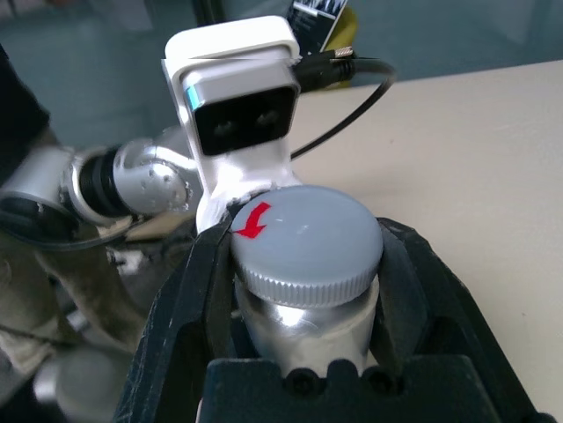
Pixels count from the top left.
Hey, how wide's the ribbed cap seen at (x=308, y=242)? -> I'd say 0.048 meters.
